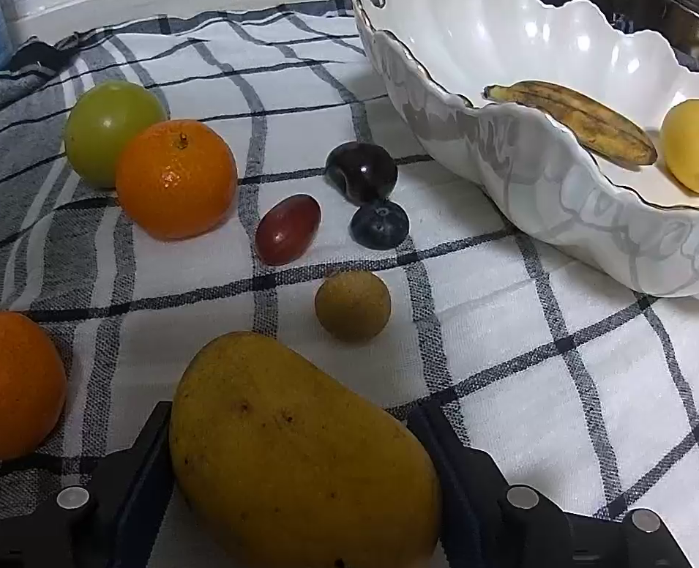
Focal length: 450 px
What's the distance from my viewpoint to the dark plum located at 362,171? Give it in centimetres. roughly 17.6 centimeters
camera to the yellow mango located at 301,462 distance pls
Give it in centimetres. roughly 8.3 centimeters
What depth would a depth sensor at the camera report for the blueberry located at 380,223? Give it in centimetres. roughly 16.5 centimeters
